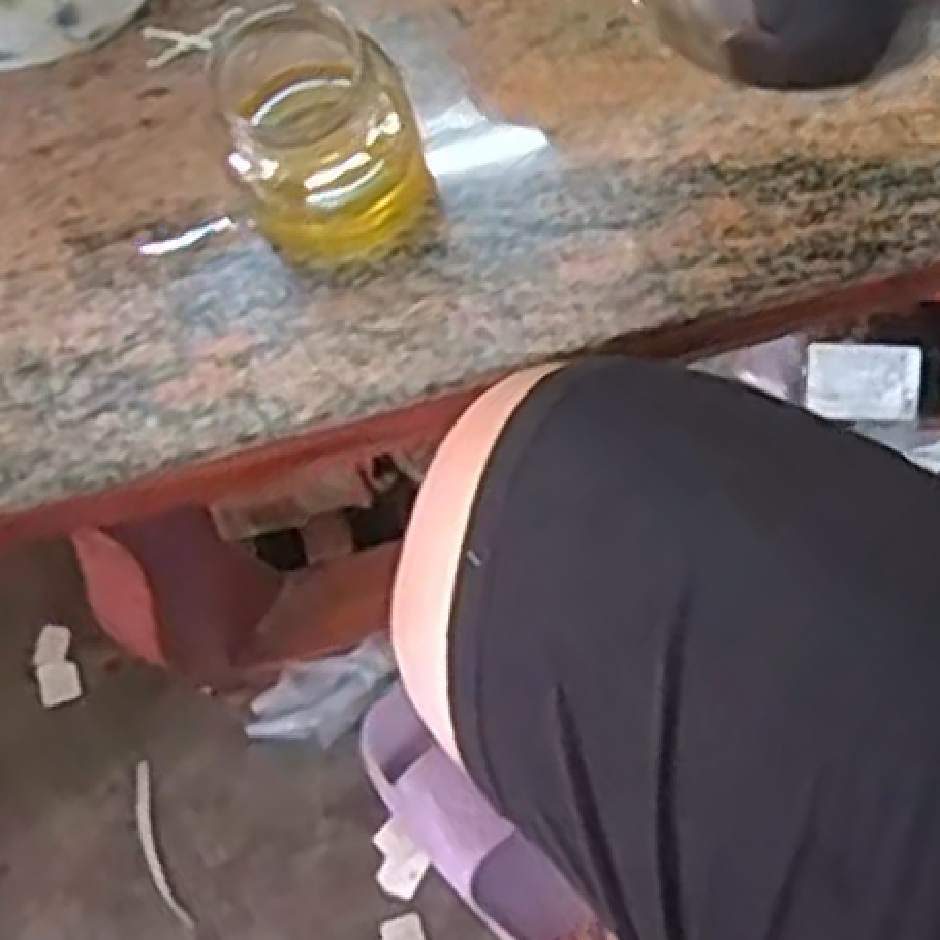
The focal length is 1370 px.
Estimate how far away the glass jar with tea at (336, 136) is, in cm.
52.7
